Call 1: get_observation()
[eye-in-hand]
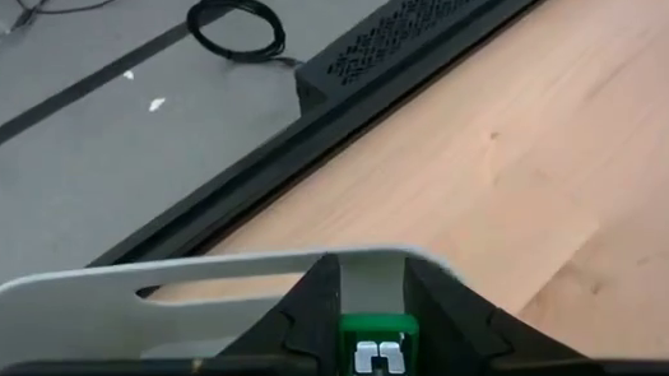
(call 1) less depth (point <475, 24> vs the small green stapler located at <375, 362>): small green stapler located at <375, 362>
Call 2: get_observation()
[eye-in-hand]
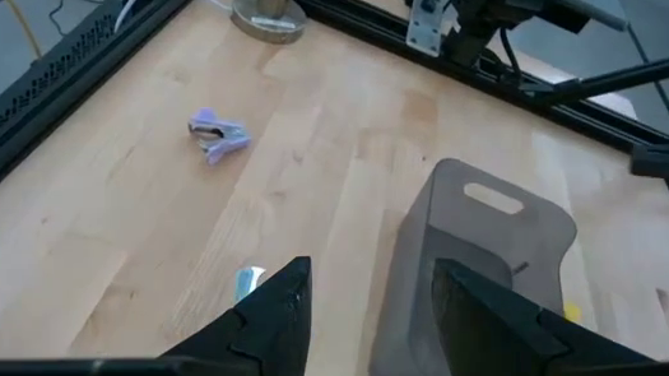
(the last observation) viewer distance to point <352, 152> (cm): 45
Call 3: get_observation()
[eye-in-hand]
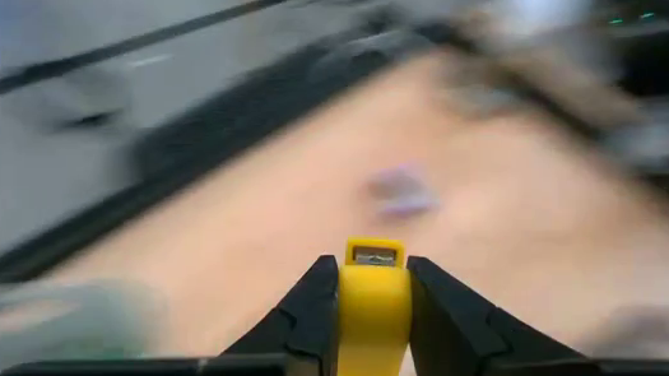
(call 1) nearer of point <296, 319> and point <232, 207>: point <296, 319>
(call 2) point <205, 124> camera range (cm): 38
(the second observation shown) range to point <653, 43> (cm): 322
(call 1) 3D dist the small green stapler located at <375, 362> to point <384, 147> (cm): 15
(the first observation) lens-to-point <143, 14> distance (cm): 150
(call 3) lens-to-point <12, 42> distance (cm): 144
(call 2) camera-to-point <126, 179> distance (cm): 34
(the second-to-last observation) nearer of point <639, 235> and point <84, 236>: point <84, 236>
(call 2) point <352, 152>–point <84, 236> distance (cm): 26
